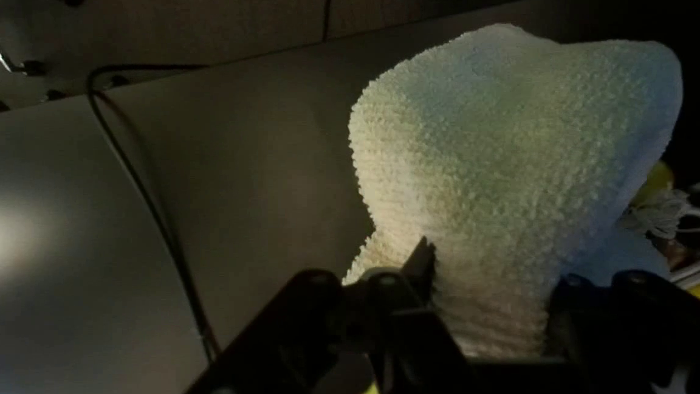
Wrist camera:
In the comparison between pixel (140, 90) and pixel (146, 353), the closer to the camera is pixel (140, 90).
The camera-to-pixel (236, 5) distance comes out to 128.2 cm.
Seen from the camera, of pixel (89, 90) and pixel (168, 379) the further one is pixel (168, 379).
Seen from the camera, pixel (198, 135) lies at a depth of 49.9 cm.
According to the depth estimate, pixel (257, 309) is 52.9 cm from the camera.
